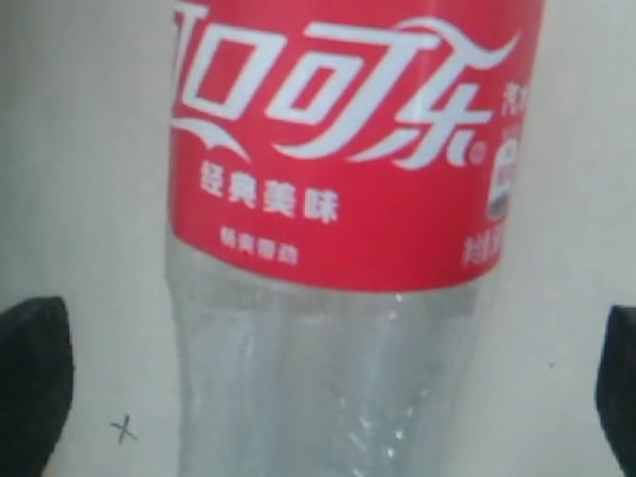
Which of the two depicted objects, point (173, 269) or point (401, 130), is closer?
point (401, 130)

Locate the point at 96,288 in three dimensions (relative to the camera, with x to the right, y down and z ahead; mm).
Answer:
(-58, 13, 181)

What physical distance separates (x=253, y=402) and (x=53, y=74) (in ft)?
0.321

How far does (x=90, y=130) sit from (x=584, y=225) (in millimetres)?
120

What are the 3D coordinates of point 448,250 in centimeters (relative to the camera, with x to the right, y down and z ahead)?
(1.9, 0.2, 10.0)

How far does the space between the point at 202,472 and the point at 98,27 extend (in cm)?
12.1

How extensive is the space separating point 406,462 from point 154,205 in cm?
9.2

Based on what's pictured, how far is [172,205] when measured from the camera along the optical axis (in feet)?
0.367

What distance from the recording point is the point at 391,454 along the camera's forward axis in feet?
0.591

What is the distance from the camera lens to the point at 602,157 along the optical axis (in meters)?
0.144

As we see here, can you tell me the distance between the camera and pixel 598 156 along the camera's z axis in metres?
0.144

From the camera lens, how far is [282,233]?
96mm

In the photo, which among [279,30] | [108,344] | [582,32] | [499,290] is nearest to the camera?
[279,30]

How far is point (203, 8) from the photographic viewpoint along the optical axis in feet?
0.307

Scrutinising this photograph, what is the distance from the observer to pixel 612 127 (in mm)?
142

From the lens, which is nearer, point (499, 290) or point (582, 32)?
point (582, 32)

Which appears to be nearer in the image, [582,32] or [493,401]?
[582,32]

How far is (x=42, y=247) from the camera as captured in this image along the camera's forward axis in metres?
0.180

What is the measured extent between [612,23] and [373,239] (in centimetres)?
8.0

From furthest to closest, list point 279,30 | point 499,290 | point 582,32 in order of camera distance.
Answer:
point 499,290 → point 582,32 → point 279,30

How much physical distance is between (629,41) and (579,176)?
0.030 meters

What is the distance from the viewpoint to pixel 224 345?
0.178 metres

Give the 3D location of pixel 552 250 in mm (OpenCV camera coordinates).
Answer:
(53, 3, 153)
